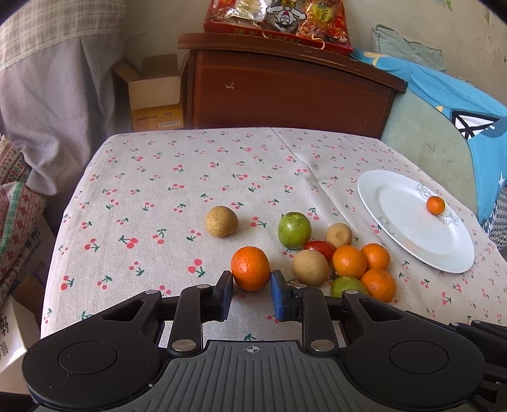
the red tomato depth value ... 19 centimetres
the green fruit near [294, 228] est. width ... 3 centimetres
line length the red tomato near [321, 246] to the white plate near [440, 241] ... 19 centimetres
